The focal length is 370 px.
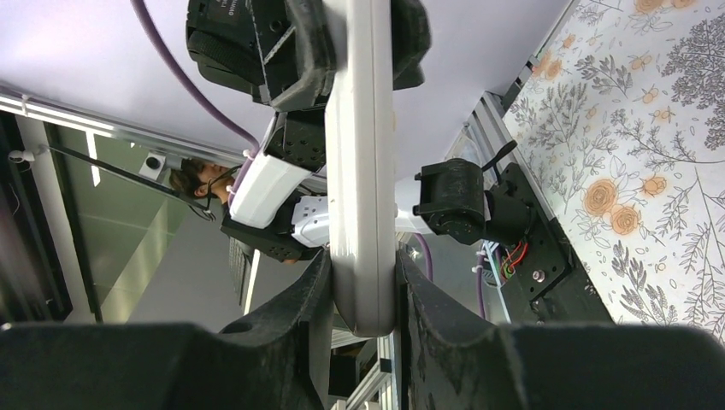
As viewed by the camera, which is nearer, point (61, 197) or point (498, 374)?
point (498, 374)

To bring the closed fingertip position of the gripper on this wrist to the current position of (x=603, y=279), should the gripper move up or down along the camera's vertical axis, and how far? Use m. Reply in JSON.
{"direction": "down", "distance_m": 0.050}

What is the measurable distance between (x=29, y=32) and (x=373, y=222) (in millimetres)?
810

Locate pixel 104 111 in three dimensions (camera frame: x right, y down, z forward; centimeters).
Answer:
(-51.1, -19.1, 71.6)

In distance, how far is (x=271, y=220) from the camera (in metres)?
0.500

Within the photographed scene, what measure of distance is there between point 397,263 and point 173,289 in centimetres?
250.8

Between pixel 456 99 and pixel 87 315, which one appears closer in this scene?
pixel 456 99

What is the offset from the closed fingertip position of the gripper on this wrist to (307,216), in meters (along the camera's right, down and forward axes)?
(-0.080, -0.008, 0.360)

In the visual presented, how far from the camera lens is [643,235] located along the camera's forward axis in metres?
0.326

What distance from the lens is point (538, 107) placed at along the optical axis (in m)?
0.520

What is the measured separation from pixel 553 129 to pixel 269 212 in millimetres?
381

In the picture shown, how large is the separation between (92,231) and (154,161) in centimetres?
318.7

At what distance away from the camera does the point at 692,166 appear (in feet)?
0.986

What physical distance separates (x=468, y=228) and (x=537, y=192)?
127 mm

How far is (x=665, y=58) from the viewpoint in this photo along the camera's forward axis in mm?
348

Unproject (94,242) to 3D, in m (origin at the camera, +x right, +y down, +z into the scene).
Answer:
(-2.461, 0.299, 3.317)

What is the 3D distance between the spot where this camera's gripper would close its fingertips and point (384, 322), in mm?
36

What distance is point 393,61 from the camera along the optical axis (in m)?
0.126

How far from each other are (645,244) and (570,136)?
17.1cm

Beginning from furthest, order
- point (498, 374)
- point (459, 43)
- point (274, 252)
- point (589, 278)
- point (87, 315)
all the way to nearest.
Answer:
point (87, 315)
point (459, 43)
point (274, 252)
point (589, 278)
point (498, 374)

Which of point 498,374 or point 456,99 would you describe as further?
point 456,99

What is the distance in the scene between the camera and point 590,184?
398 mm

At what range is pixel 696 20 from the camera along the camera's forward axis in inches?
12.94

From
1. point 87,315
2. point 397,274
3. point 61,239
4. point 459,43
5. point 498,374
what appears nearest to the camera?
point 498,374

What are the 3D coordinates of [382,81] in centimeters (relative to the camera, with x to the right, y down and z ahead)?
(0.5, -4.0, 11.5)

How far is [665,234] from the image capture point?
30.8 cm

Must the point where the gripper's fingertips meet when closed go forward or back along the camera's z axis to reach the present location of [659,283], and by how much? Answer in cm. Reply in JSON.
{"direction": "forward", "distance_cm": 15.3}
